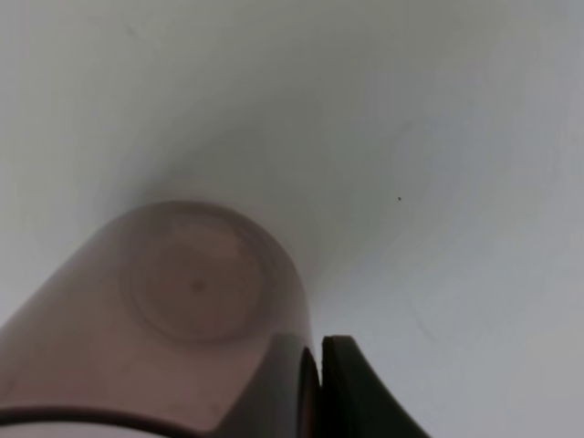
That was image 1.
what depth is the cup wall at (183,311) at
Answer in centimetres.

Approx. 16.8 centimeters

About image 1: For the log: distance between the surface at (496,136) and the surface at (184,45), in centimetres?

Approx. 8.3 centimeters

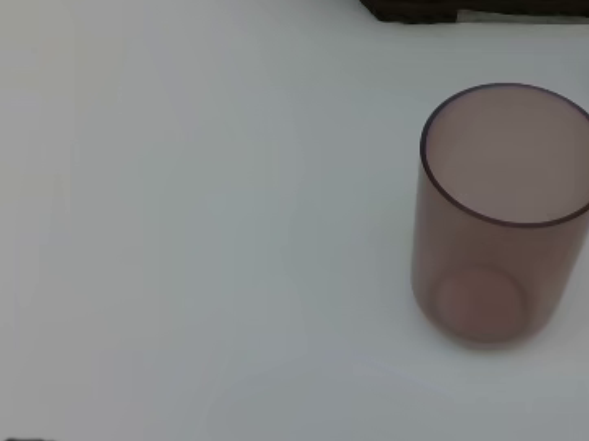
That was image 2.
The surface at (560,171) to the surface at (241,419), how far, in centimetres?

Approx. 15.5 centimeters

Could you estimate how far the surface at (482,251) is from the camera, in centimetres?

Approx. 33.7 centimeters

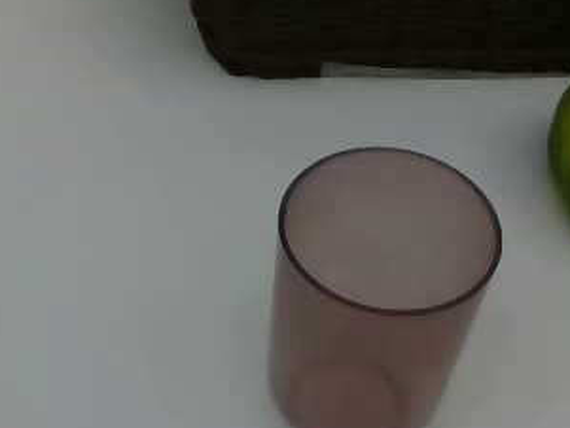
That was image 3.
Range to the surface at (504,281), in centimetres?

Approx. 46.6 centimeters

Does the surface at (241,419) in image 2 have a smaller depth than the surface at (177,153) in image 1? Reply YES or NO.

NO

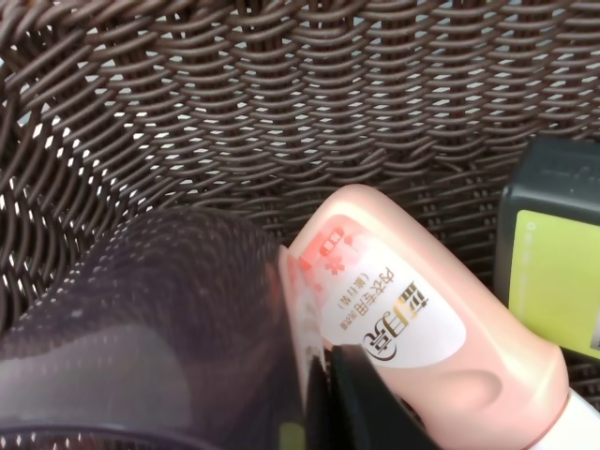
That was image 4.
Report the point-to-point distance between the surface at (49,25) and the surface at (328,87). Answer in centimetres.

Approx. 9.6 centimeters

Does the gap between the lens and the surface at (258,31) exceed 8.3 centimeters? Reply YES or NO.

YES

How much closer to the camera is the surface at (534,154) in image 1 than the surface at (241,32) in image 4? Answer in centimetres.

5.0 centimeters

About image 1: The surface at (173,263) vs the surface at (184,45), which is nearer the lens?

The surface at (184,45)

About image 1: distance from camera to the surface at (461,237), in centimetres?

Approx. 15.1 centimeters

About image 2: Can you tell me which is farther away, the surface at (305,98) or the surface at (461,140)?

The surface at (305,98)

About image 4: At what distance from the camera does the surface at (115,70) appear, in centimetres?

Approx. 19.6 centimeters

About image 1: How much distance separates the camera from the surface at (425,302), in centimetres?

Approx. 15.8 centimeters

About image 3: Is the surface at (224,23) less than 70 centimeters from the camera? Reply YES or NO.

YES

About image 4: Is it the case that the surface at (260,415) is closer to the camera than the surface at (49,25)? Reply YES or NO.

YES

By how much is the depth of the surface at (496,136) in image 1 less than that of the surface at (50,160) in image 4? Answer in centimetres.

5.9 centimeters

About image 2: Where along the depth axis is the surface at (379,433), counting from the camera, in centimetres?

Approx. 38.2 centimeters

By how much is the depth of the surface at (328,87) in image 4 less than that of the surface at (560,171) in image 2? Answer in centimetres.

14.1 centimeters

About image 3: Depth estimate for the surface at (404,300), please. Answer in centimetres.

Approx. 37.3 centimeters

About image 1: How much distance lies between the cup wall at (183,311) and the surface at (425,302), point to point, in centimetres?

Approx. 7.2 centimeters

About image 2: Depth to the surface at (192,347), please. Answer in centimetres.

Approx. 40.9 centimeters

